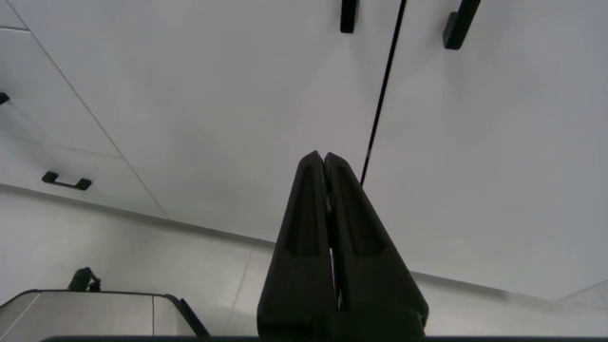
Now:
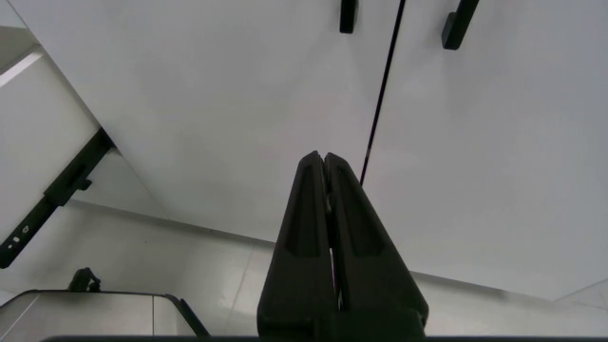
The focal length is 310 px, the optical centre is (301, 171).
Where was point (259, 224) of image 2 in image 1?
[260, 224]
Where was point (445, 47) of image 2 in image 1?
[446, 47]
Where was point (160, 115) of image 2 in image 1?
[160, 115]
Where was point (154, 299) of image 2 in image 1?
[154, 299]
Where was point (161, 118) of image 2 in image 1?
[161, 118]
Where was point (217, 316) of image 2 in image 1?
[217, 317]
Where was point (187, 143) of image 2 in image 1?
[187, 143]
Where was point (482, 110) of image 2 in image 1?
[483, 110]
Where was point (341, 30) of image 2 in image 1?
[342, 30]
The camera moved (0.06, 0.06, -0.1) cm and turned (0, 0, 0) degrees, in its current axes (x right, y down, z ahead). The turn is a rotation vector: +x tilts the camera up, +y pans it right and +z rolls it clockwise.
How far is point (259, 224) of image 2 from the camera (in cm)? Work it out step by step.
Match in image 1: (260, 224)
Lens distortion: small
With the camera's turn undone = (260, 224) rotated by (0, 0, 0) degrees = (260, 224)
Parallax in x = 260 - 259 = 1 px, too small to triangulate
Depth ≈ 59.4 cm
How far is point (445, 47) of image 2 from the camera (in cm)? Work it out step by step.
Match in image 1: (446, 47)
Lens distortion: small
With the camera's turn undone = (446, 47) rotated by (0, 0, 0) degrees = (446, 47)
Parallax in x = 446 - 445 = 1 px, too small to triangulate
Depth ≈ 23.0 cm
